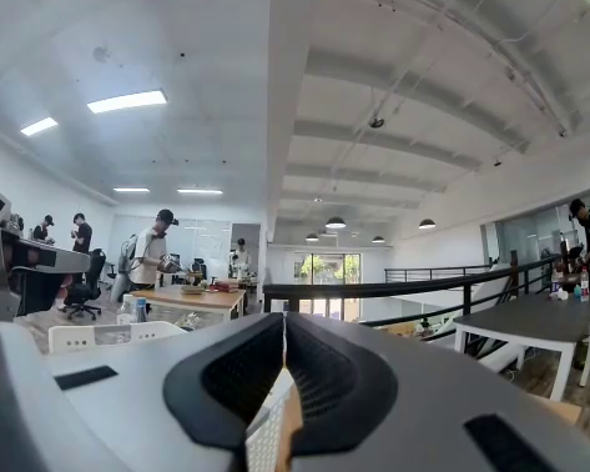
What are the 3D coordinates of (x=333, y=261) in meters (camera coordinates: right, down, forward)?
(1.432, 0.952, 6.940)

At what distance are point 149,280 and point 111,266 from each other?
5.068 meters

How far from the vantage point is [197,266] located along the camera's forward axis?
4902 millimetres

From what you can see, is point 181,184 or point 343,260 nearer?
point 181,184

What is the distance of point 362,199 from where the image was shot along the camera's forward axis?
6478mm

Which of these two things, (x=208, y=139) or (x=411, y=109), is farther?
(x=208, y=139)

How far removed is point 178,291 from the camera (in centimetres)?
188.1

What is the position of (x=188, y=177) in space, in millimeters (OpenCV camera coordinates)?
(-3417, -1846, 5381)

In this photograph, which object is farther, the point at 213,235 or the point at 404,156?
the point at 213,235

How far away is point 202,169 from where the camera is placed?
4950mm

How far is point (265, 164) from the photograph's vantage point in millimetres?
4747

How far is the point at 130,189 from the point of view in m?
4.317

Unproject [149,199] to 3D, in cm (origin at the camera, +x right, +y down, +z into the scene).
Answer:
(-484.7, -116.5, 519.9)

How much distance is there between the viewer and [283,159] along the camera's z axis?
178.3cm

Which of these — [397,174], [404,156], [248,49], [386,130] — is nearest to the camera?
[248,49]

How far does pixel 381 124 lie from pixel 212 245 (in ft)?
17.160

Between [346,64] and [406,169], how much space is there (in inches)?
151.01

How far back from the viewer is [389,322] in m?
1.101

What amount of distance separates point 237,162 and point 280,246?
323.7cm

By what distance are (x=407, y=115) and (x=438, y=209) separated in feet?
14.364

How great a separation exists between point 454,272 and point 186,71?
8470 millimetres

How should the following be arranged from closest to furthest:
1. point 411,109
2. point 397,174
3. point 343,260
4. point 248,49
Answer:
point 248,49
point 411,109
point 397,174
point 343,260

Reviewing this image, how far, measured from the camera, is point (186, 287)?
6.283 ft
